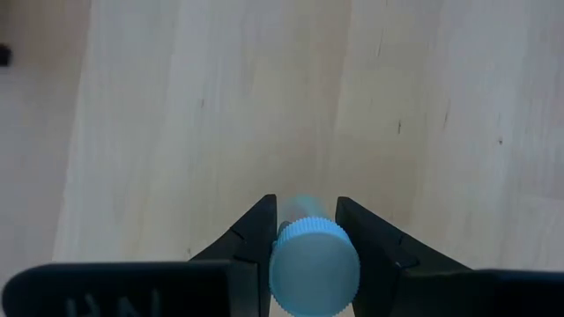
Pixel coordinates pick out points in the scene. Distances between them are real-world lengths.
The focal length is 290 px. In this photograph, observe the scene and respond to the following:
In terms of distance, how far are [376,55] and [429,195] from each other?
0.259ft

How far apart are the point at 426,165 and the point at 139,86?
0.521 ft

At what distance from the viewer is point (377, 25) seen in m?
0.150

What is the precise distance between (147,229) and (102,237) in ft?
0.083

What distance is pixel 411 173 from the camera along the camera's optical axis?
149 mm

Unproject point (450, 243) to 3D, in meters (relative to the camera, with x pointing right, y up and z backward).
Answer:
(0.088, -0.043, -0.149)

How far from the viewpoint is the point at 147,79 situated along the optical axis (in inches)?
6.01

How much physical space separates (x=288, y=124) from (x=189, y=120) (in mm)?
53

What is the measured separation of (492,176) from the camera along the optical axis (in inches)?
5.85

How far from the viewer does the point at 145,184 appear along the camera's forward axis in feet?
0.500

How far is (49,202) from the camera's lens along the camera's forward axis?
153 millimetres

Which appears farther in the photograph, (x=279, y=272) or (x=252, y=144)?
(x=252, y=144)

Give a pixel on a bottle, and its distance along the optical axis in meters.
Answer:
(313, 263), 0.075 meters

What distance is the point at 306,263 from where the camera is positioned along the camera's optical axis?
7.5 cm

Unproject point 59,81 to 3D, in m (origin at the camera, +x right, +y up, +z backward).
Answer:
(-0.123, 0.043, -0.154)

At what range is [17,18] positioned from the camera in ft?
0.505

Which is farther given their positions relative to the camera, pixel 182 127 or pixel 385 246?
pixel 182 127
